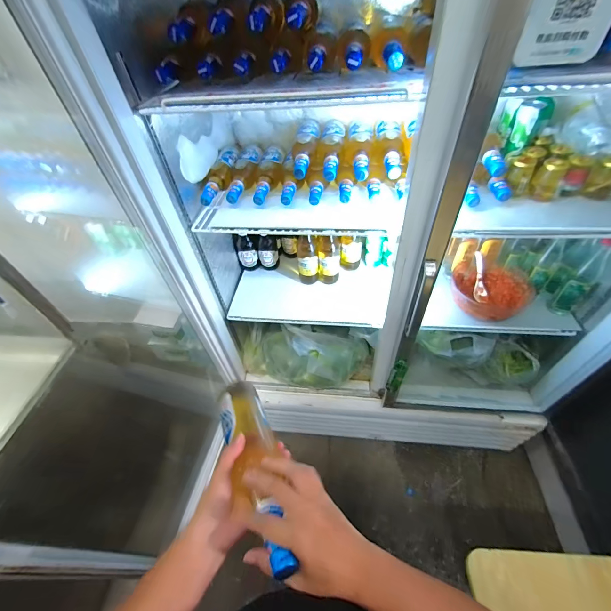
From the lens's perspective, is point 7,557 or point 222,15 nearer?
point 7,557

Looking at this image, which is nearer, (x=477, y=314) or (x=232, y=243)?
(x=477, y=314)

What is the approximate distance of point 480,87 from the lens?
38.6 centimetres

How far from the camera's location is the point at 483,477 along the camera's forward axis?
1264mm

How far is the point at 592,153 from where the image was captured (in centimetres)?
65.9

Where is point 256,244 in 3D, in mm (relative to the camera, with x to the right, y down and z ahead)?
(-173, -217, 1061)

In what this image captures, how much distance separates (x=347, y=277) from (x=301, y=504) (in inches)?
32.81

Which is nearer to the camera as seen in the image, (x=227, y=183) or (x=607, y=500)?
(x=227, y=183)

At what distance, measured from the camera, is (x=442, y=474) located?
127.9 centimetres

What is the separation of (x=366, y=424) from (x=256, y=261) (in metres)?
0.850

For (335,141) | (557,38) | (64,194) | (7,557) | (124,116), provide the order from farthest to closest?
(64,194) > (335,141) > (124,116) > (7,557) > (557,38)

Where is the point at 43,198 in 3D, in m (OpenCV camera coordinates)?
(-0.810, -0.331, 0.922)

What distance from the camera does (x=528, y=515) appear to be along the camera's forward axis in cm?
116.2

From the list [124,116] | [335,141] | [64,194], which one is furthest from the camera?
[64,194]

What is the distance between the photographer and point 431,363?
1152mm

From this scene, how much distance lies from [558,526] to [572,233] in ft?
3.801

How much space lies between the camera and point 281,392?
47.04 inches

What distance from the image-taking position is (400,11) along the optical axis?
67.2cm

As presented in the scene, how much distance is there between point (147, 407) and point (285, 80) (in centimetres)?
154.9

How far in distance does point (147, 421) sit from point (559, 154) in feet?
6.163

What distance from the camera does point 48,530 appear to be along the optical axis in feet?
3.824

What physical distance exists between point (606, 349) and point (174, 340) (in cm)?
167.0

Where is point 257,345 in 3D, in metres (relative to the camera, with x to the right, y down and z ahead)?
(-0.189, 0.159, 1.177)
